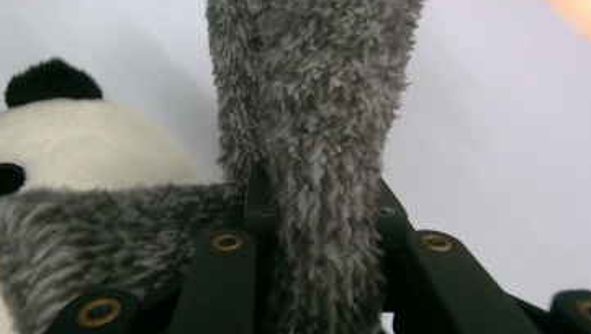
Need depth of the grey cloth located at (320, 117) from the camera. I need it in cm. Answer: about 7.5 cm
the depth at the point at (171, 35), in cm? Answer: about 22.1 cm
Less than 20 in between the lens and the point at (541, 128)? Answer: yes
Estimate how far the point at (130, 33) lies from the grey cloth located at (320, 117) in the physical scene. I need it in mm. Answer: about 195 mm
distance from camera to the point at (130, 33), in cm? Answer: about 21.9 cm
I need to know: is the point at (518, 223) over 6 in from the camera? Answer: yes
